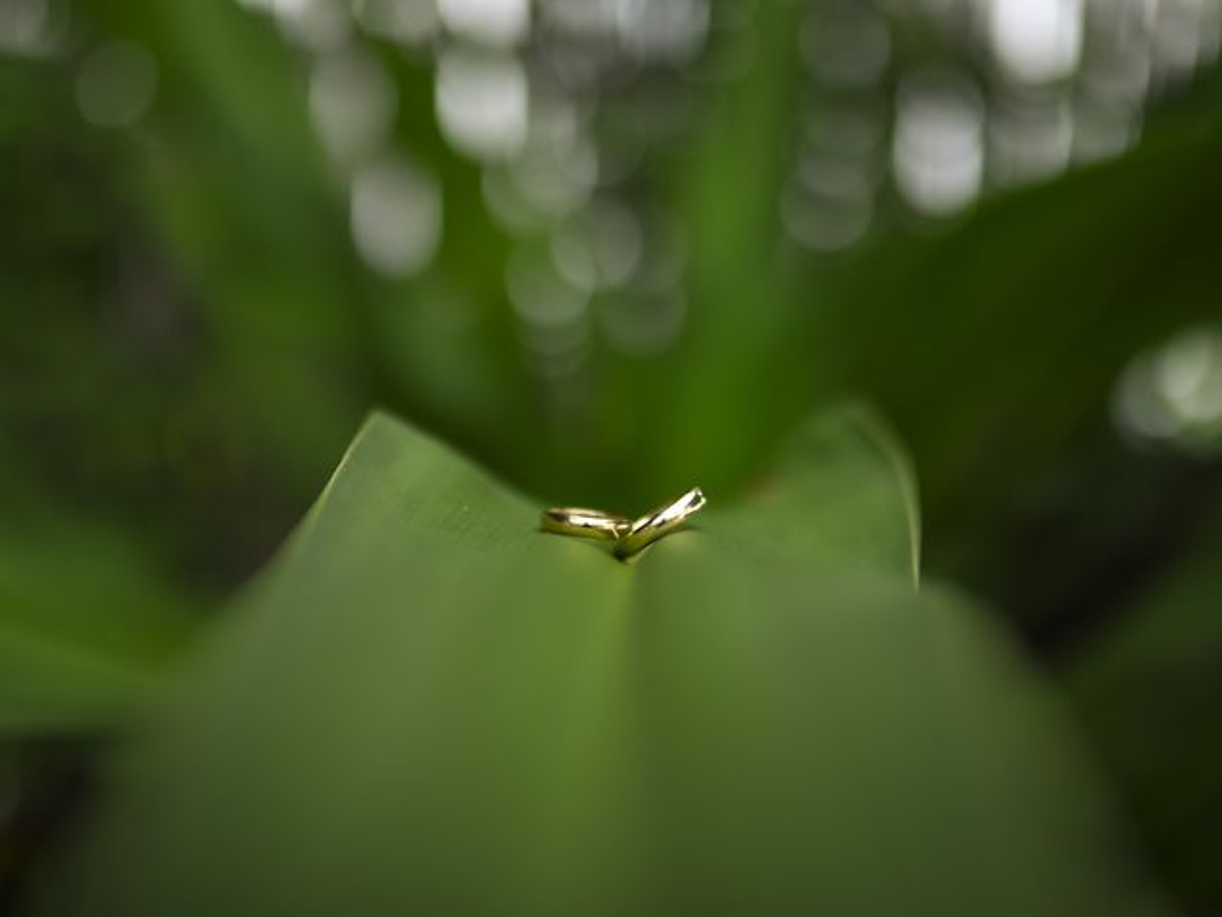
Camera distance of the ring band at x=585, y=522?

0.404 m

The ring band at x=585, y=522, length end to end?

0.020 m

